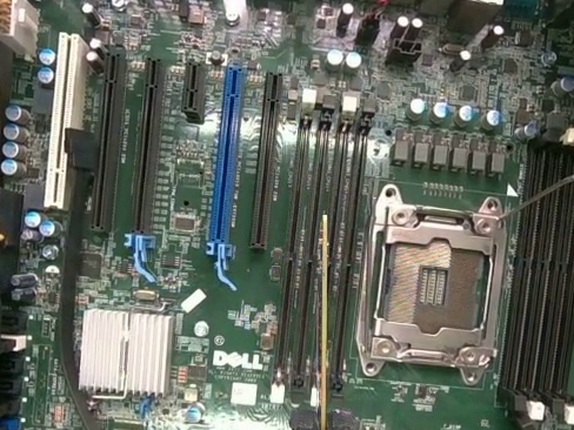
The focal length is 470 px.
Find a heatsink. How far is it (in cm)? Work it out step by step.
Pixel: (125, 345)
Endpoints: (82, 351), (170, 356)
Size in the image = sqrt((170 - 82)**2 + (356 - 351)**2) = 88 px
Real size ~ 4.5 cm
Depth = focal length * real size / size in the image = 470 * 4.5 / 88 = 24.0 cm
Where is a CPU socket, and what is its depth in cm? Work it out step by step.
Pixel: (433, 259)
Endpoints: (424, 364), (438, 208)
Size in the image = sqrt((438 - 424)**2 + (364 - 208)**2) = 157 px
Real size ~ 8.4 cm
Depth = focal length * real size / size in the image = 470 * 8.4 / 157 = 25.1 cm
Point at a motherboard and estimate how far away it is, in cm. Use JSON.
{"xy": [255, 123], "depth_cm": 24.4}
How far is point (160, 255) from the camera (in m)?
0.24
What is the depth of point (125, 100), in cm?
24.1
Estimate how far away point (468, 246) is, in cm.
24.6
